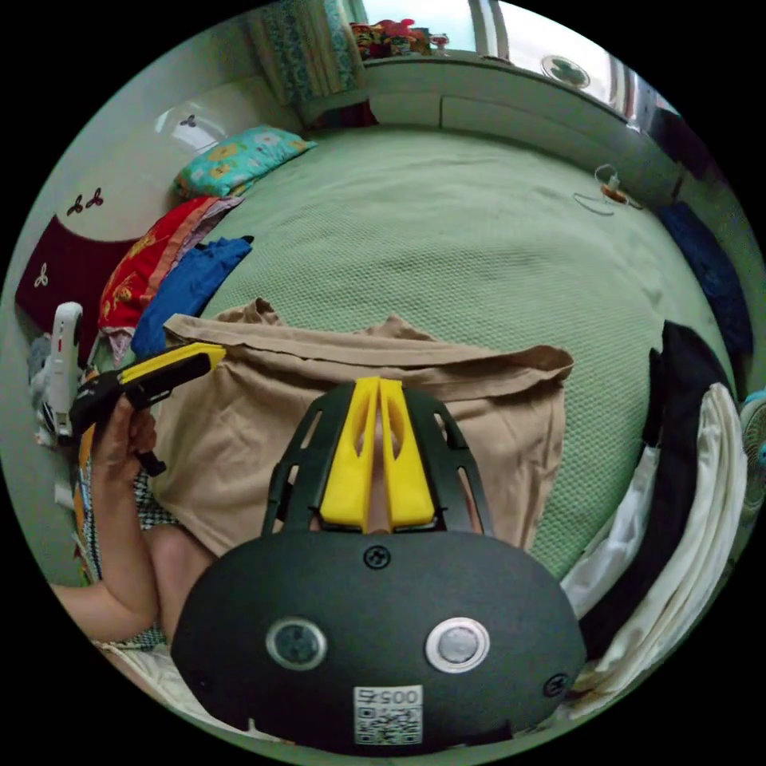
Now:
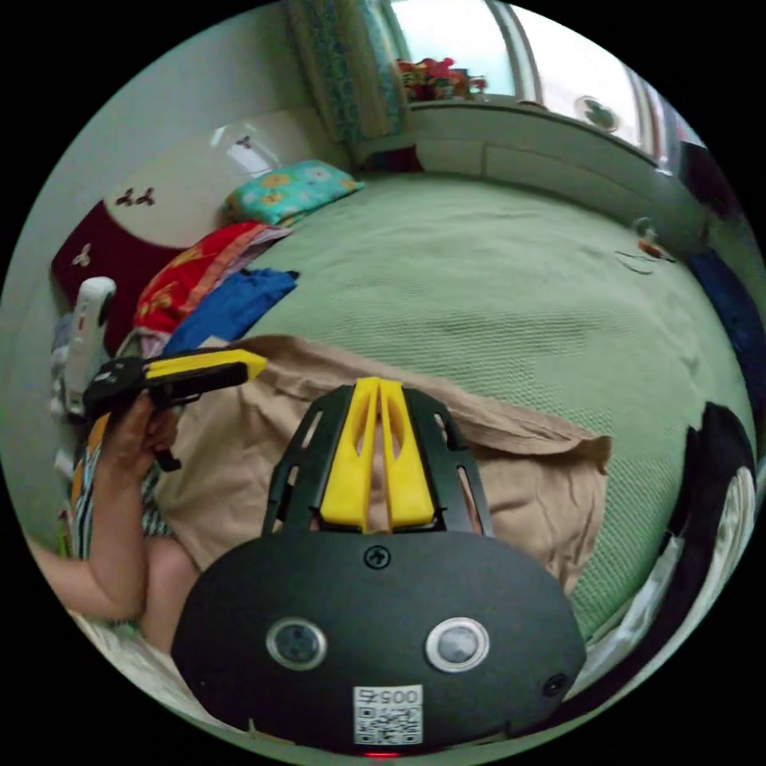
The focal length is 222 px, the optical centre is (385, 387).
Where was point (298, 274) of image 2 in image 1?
[253, 238]
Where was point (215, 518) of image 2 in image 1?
[205, 485]
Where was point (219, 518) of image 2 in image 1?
[210, 484]
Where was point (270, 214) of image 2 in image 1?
[219, 186]
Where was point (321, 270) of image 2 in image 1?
[275, 230]
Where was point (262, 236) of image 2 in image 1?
[214, 209]
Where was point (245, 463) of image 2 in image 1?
[224, 424]
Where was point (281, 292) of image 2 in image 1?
[237, 257]
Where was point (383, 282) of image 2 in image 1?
[335, 233]
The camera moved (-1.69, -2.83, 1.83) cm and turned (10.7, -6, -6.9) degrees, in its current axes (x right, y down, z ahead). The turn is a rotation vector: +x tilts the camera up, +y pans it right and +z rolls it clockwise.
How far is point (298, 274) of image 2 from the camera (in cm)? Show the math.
Same point in image 1: (253, 238)
Lens distortion: too large to triangulate
Estimated depth ≈ 43.9 cm
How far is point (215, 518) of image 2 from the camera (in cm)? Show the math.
Same point in image 1: (205, 485)
Lens distortion: too large to triangulate
Estimated depth ≈ 21.0 cm
